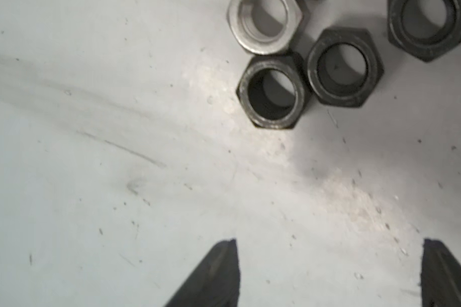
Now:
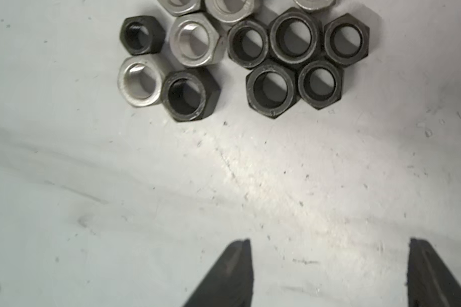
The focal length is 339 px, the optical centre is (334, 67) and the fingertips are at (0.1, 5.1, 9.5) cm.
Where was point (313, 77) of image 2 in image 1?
out of view
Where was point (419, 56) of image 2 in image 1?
out of view
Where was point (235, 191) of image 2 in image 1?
[344, 162]
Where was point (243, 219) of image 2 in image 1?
[353, 200]
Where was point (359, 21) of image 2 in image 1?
out of view
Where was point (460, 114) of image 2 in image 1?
out of view
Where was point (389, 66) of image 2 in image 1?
out of view
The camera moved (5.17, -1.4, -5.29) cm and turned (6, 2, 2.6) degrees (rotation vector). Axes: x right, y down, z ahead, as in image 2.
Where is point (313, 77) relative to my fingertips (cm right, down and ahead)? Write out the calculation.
In image 1: out of view, so can't triangulate
Depth ≈ 16.1 cm
Right of the camera = (x − centre x) × depth ÷ focal length = (313 − 334) × 16.1 ÷ 339 = -1.0 cm
Down from the camera = (y − centre y) × depth ÷ focal length = (77 − 67) × 16.1 ÷ 339 = 0.5 cm
Offset = (right, down, depth) − fingertips = (-1.0, 0.5, 16.1) − (0.1, 5.1, 9.5) = (-1.1, -4.6, 6.6) cm
Would closing now pinch that exact spot? no
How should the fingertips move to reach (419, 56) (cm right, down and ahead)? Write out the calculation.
In image 1: out of view, so can't triangulate
Depth ≈ 15.7 cm
Right of the camera = (x − centre x) × depth ÷ focal length = (419 − 334) × 15.7 ÷ 339 = 3.9 cm
Down from the camera = (y − centre y) × depth ÷ focal length = (56 − 67) × 15.7 ÷ 339 = -0.5 cm
Offset = (right, down, depth) − fingertips = (3.9, -0.5, 15.7) − (0.1, 5.1, 9.5) = (3.8, -5.6, 6.2) cm
Would closing now pinch that exact spot? no
